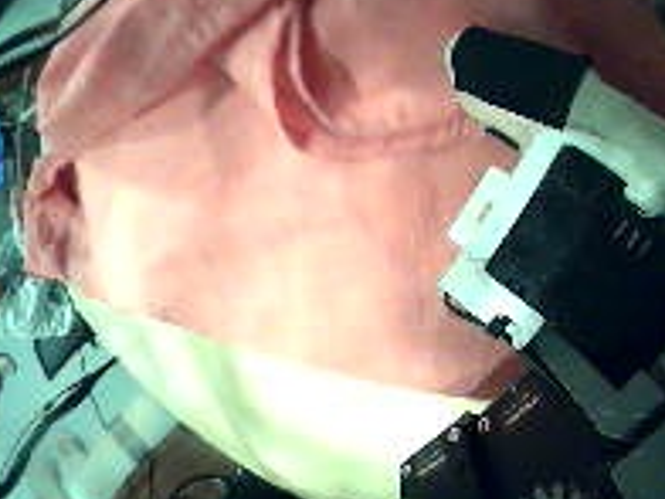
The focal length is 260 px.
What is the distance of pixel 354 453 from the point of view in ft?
0.47

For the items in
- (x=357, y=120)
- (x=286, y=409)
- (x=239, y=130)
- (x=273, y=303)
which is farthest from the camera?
(x=286, y=409)

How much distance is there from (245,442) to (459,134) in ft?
1.08

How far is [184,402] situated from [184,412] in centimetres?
5.6

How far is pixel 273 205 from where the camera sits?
0.332 ft

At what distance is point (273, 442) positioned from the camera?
19.8 centimetres

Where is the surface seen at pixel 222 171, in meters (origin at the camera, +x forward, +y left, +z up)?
(0.108, 0.048, 0.034)

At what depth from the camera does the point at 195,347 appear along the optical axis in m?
0.18

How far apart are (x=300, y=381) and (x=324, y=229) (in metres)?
0.09

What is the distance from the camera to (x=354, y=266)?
3.67 inches

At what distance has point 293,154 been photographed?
9.0 centimetres

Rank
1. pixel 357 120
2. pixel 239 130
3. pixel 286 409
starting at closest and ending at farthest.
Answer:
pixel 357 120 → pixel 239 130 → pixel 286 409

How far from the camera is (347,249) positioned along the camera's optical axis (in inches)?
3.63

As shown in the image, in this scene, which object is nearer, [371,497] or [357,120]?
[357,120]

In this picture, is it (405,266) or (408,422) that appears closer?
(405,266)

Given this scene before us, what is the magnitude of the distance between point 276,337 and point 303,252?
5.6 cm

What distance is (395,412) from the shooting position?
111 mm

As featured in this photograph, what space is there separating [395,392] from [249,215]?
0.340 feet

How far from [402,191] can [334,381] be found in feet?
0.33

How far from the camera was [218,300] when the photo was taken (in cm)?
14.2

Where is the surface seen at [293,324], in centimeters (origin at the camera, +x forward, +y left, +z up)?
(11.9, 1.9, -3.5)

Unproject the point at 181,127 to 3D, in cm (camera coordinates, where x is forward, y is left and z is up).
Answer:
(11.2, 7.4, 6.1)

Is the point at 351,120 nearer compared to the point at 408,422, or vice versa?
the point at 351,120
